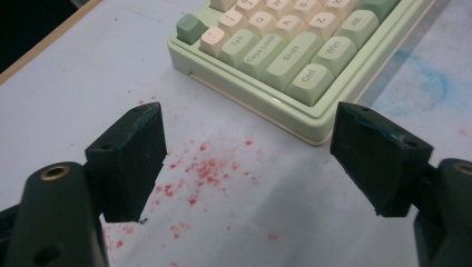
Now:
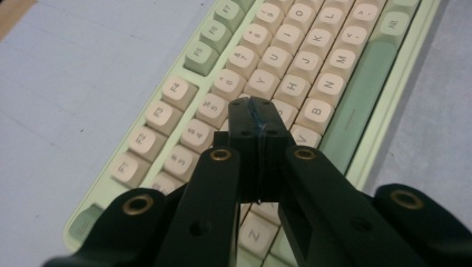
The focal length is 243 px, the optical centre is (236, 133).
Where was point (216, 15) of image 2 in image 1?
out of view
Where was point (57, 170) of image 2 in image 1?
[160, 35]
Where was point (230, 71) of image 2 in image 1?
out of view
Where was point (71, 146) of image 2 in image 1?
[173, 21]
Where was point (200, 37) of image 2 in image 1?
out of view
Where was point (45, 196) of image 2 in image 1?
[149, 49]
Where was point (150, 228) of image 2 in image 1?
on the gripper
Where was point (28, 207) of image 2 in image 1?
[136, 56]
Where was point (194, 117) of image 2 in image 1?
out of view
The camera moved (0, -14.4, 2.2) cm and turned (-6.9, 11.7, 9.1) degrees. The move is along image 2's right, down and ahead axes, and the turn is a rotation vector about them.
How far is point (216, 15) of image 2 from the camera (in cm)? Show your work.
Match in image 1: out of view, so can't triangulate
Depth by eye ≈ 16.4 cm
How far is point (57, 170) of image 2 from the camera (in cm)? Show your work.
Match in image 1: (160, 35)
Lens distortion: small
Corrected for the turn = (160, 35) rotated by (6.9, -11.7, -9.1) degrees = (74, 7)
Shift in y = 7 - 170 = -163 px
Pixels from centre = 7 - 133 = -126 px
Depth = (focal length × move down - pixels from centre × move ahead) / shift = (243 × (-14.4) - (-126) × 2.2) / (-163) = (-3499.2 - (-277.2)) / (-163) = -3222 / (-163) = 19.8 cm
